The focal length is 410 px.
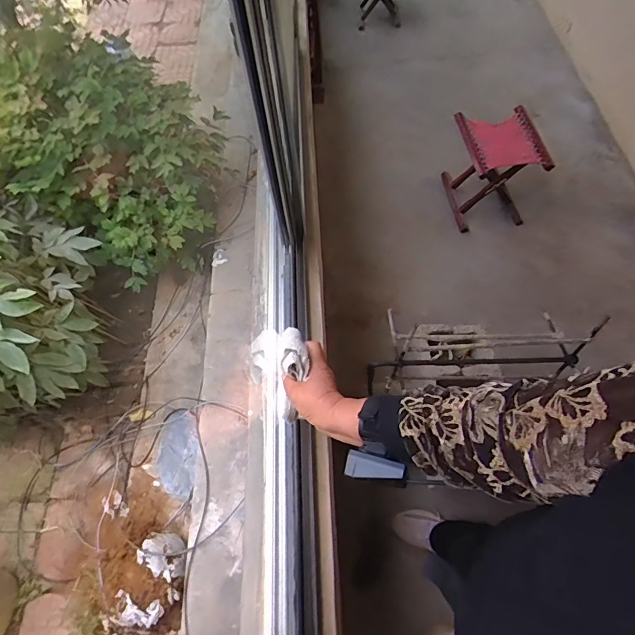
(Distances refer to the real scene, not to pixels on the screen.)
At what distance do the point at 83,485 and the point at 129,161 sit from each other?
48.04 inches

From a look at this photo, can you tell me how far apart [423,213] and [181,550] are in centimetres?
154.8

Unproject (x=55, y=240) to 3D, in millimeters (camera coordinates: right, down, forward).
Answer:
(-975, -286, 1536)

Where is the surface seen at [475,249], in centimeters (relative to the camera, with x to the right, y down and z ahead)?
(59.6, -25.6, 156.1)

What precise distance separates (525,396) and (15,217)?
1.865 metres

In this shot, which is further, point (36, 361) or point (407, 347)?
point (36, 361)

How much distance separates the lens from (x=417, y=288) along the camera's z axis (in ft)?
5.066

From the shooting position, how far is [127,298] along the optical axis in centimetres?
187.7

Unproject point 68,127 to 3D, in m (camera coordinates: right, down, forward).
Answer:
(-0.847, -0.646, 1.408)

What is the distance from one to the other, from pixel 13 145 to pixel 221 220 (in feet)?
2.615

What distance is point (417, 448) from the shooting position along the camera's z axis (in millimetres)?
439

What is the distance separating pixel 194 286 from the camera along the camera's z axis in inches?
74.49

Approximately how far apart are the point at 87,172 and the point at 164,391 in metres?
0.897

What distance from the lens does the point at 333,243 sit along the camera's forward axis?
157.7 cm

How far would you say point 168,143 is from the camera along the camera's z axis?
1603 mm

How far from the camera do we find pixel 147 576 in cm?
128.5

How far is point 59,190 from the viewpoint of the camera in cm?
156.7

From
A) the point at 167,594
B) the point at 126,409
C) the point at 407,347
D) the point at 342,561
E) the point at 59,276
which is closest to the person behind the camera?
the point at 407,347

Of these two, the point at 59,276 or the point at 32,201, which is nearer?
the point at 59,276

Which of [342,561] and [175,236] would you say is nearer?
[342,561]

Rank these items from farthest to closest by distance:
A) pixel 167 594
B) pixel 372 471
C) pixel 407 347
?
pixel 167 594
pixel 407 347
pixel 372 471

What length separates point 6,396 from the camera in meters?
1.517

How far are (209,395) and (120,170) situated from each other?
92.6 centimetres
